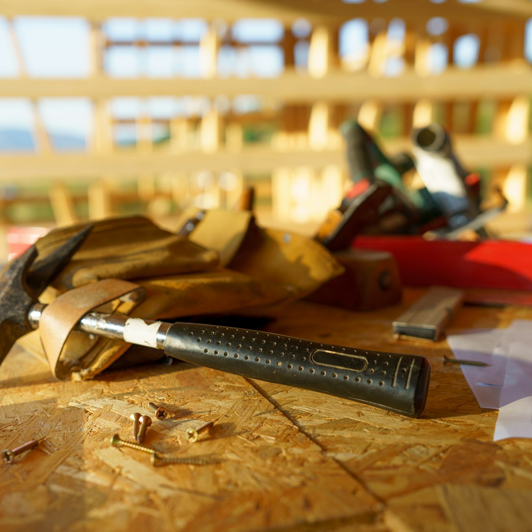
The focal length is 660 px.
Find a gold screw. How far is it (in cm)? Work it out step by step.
Pixel: (176, 460)
Opposite edges: (151, 459), (209, 462)
Size in pixels = √((209 - 151)² + (462 - 459)²) = 58 px
True size ≈ 3.3 cm
Distance = focal length × true size / size in pixels = 660 × 3.3 / 58 = 37.6 cm
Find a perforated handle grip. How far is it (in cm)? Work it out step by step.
Pixel: (306, 363)
Opposite edges: (167, 337), (425, 387)
Size in pixels = √((425 - 167)² + (387 - 337)²) = 263 px
True size ≈ 16.4 cm
Distance = focal length × true size / size in pixels = 660 × 16.4 / 263 = 41.2 cm
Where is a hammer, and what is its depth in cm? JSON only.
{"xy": [186, 343], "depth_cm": 43.8}
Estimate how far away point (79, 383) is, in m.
0.483
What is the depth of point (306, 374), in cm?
40.8
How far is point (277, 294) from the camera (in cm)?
57.0
